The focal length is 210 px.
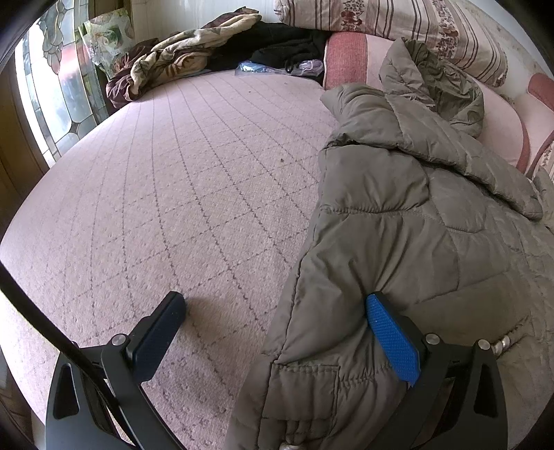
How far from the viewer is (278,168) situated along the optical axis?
197mm

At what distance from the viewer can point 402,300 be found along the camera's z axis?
0.090 meters

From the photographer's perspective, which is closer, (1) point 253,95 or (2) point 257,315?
(2) point 257,315

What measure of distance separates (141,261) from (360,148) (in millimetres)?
194

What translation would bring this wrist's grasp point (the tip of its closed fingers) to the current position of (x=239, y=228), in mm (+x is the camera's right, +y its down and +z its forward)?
(-26, -37, 18)

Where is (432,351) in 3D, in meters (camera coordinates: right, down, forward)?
(0.055, 0.042, 0.051)

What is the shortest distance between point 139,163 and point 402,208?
26.7 cm

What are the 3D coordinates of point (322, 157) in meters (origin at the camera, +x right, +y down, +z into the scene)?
(0.041, -0.065, 0.176)

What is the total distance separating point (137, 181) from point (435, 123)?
0.327 meters

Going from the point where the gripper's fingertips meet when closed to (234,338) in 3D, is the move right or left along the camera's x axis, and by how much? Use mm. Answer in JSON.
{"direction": "left", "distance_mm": 22}

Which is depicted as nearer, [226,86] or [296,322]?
[296,322]

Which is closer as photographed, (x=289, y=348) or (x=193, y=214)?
(x=289, y=348)

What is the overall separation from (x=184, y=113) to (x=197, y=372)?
368mm

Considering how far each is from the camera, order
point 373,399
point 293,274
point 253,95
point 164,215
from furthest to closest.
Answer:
point 253,95 → point 164,215 → point 293,274 → point 373,399

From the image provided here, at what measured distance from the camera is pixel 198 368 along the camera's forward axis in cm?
8.8

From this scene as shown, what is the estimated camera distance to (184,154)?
0.698 feet

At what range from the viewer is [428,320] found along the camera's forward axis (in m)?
0.082

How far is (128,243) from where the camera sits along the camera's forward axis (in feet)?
0.441

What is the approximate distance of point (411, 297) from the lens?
0.091m

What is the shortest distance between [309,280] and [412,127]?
0.623 feet

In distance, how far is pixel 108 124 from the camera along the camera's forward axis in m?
0.324

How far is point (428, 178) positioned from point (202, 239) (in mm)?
198

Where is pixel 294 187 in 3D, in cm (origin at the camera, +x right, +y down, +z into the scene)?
(1.6, -3.8, 18.1)

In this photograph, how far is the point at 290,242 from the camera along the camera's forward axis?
0.144 meters

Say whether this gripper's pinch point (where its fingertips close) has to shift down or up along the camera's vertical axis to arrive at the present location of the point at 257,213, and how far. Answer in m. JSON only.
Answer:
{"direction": "up", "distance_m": 0.048}

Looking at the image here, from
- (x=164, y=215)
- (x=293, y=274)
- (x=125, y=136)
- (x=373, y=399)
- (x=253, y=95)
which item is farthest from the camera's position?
(x=253, y=95)

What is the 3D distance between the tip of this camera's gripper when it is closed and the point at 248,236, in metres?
0.039
